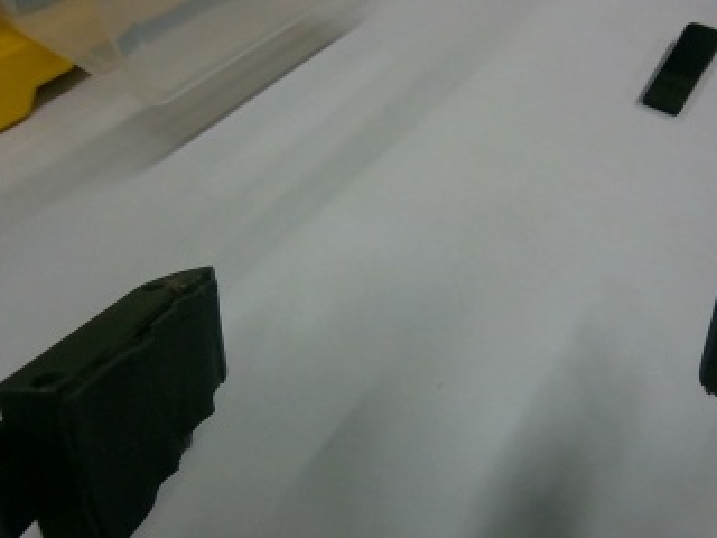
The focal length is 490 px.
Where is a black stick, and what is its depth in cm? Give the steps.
Location: (682, 68)
Opposite edges: (666, 58), (698, 78)
Size in pixels = sqrt((698 - 666)^2 + (78 - 58)^2) = 38 px
Real size: about 1.6 cm
Distance from the camera = focal length * real size / size in pixels = 490 * 1.6 / 38 = 20.6 cm
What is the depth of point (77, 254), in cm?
15.4
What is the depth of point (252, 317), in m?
0.144
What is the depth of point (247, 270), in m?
0.153
